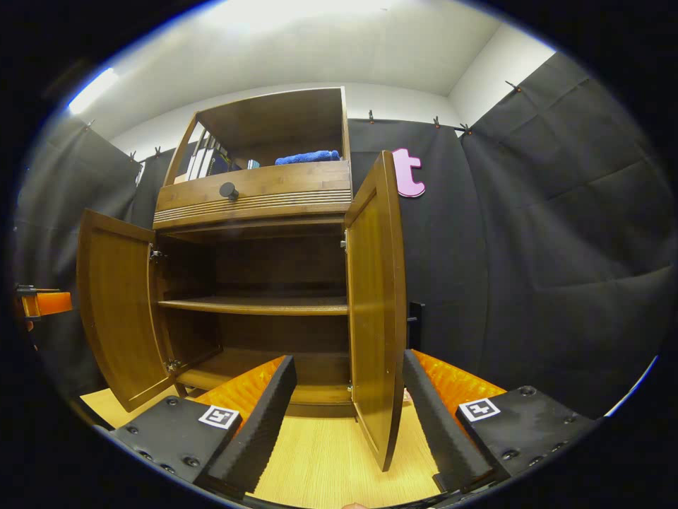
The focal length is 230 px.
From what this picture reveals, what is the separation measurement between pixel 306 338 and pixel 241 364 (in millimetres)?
279

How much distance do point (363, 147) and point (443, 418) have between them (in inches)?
49.23

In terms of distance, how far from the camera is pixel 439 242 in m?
0.984

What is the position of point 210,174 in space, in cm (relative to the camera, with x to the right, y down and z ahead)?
(-42.1, -30.1, 61.8)

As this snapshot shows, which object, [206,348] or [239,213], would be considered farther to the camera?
[206,348]

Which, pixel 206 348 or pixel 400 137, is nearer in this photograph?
pixel 206 348

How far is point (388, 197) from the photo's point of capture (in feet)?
0.712

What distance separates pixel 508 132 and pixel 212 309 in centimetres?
150.4

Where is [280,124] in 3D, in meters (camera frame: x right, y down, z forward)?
(-0.262, -0.654, 0.825)

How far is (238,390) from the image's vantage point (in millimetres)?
91

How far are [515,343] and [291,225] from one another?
101.5 centimetres

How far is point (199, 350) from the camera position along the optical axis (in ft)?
2.158

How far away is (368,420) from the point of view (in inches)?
12.30

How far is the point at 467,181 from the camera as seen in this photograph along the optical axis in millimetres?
1023

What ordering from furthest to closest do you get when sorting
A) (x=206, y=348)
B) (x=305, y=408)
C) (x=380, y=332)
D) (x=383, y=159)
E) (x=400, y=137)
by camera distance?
1. (x=400, y=137)
2. (x=206, y=348)
3. (x=305, y=408)
4. (x=380, y=332)
5. (x=383, y=159)

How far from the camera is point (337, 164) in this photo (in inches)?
20.84

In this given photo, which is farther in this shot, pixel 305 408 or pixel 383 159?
pixel 305 408

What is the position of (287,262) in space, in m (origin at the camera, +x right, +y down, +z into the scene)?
(-0.197, 0.035, 0.843)

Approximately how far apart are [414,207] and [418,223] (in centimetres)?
8.8

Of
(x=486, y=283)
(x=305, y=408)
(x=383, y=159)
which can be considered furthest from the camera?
(x=486, y=283)

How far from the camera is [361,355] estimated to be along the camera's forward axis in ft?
1.253

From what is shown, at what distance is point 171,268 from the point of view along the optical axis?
57.2cm

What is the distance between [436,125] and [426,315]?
1285 millimetres
